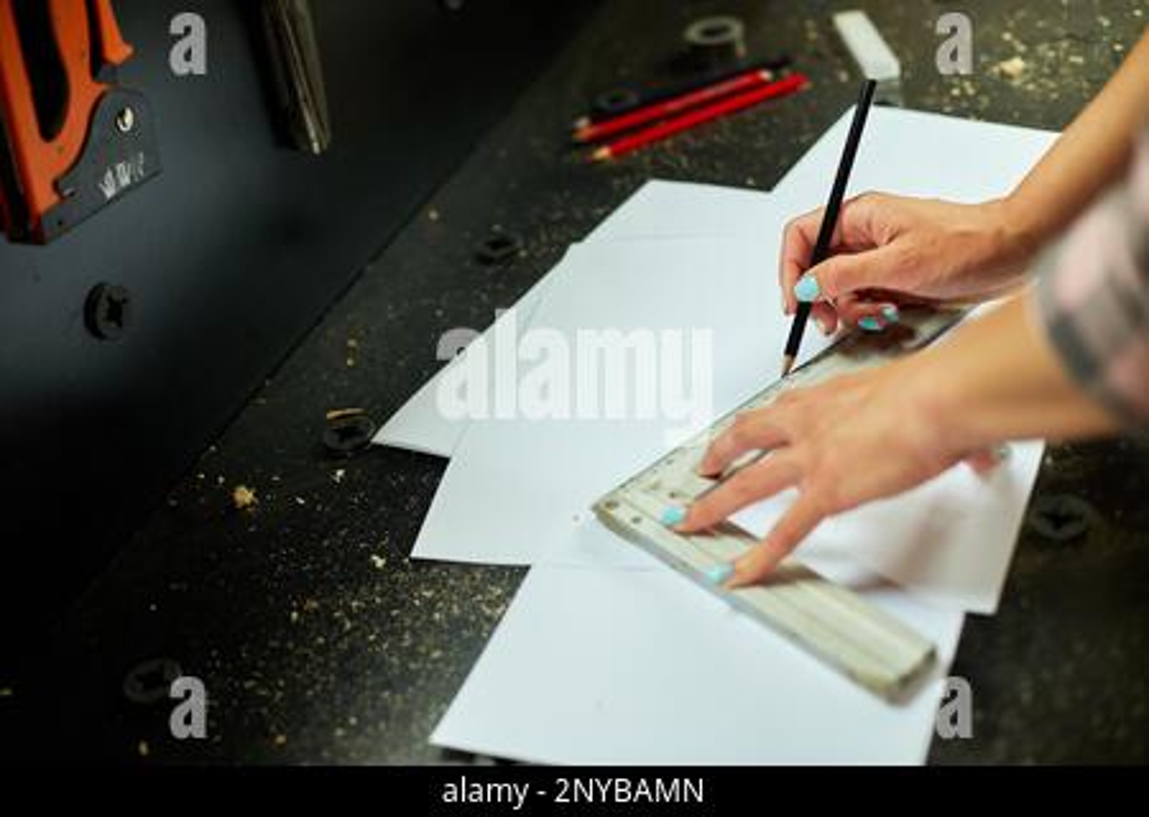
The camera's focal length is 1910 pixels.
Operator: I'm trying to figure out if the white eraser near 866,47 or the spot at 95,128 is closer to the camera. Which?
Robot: The spot at 95,128
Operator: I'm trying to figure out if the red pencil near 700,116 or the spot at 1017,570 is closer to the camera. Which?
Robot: The spot at 1017,570
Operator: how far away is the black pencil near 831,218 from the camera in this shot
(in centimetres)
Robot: 103.0 centimetres
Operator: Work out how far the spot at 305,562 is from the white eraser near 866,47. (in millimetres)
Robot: 570 millimetres
